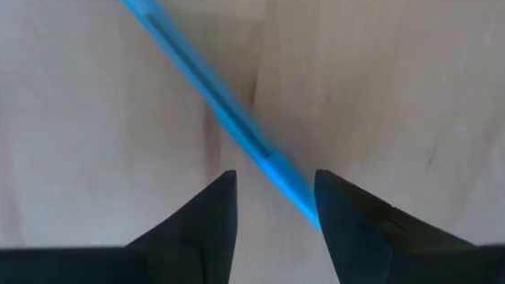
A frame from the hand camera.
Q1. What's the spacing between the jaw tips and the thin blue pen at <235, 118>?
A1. About 2.9 cm straight-line.

